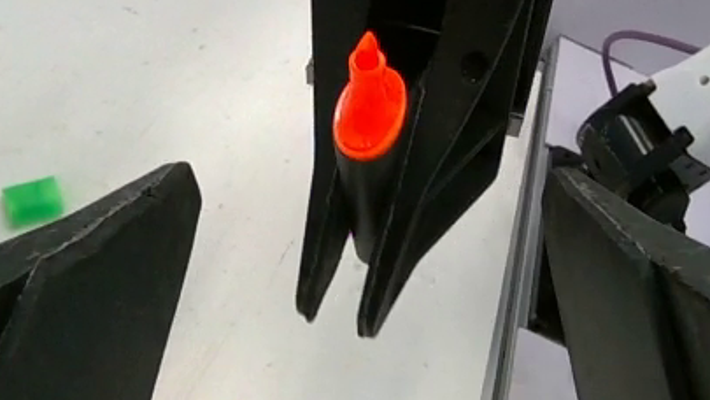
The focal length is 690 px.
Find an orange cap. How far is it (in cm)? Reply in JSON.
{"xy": [372, 106], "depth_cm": 16.0}
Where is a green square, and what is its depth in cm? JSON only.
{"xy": [32, 202], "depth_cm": 42.1}
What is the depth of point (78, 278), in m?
0.099
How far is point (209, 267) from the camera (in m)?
0.445
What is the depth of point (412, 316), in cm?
47.1
